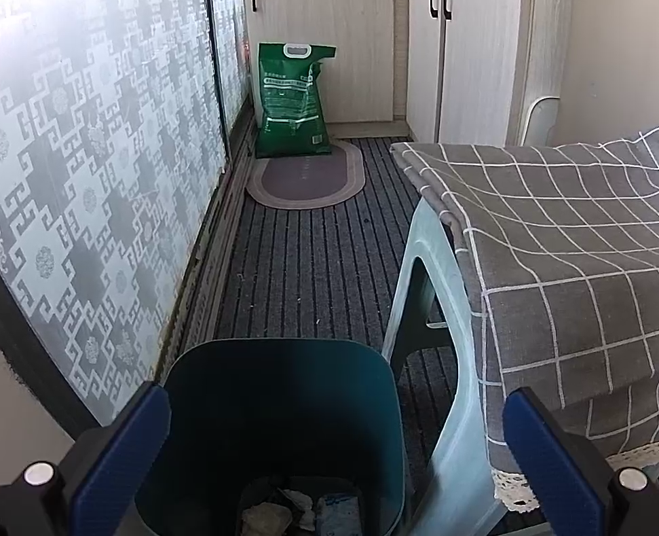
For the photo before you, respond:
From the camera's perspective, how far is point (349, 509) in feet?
1.65

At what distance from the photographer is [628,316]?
0.19 meters

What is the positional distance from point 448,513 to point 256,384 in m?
0.25

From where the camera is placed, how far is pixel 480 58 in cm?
76.2

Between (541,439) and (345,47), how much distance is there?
152.2 centimetres

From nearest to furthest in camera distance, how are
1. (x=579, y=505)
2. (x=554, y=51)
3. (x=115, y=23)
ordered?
(x=579, y=505), (x=115, y=23), (x=554, y=51)

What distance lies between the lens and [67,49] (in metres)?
0.32

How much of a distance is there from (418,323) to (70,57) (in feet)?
1.72

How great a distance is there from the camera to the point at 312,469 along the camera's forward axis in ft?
1.79

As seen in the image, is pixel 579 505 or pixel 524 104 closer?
pixel 579 505

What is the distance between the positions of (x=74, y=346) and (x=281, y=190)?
3.154ft

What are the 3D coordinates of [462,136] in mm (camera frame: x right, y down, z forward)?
(324, -320, 946)

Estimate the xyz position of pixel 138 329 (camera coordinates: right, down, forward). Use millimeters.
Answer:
(-255, 82, 512)

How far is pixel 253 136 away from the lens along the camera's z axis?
1475 millimetres

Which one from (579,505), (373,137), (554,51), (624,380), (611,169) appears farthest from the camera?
(373,137)

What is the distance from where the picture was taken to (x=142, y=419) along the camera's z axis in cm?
9.2

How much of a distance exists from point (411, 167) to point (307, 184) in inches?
39.18

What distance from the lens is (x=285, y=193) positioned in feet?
4.06

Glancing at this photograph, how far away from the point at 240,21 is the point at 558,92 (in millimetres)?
1240

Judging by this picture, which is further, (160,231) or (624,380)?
(160,231)

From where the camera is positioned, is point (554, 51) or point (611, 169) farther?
point (554, 51)

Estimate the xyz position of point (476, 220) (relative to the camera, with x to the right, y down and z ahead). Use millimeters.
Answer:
(85, -28, 232)

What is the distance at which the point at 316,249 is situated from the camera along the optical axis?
1.01 meters
